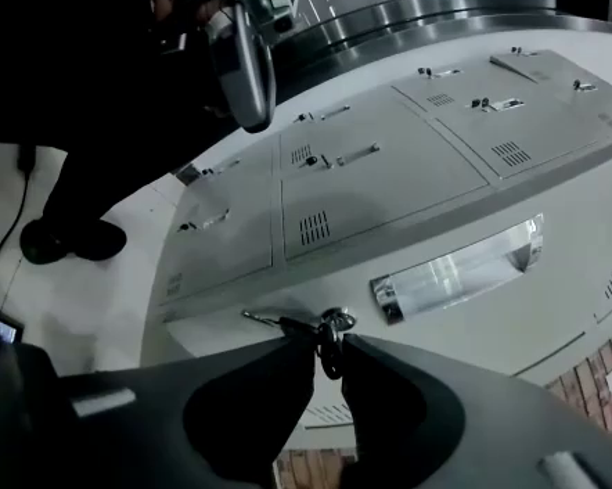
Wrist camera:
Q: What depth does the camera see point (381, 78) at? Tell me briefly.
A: From where the picture was taken, point (381, 78) is about 61.9 centimetres away.
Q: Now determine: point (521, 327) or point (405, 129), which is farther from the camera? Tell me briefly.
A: Of the pair point (521, 327) and point (405, 129), the one farther out is point (405, 129).
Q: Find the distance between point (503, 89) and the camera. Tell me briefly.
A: Looking through the camera, point (503, 89) is about 37.7 centimetres away.
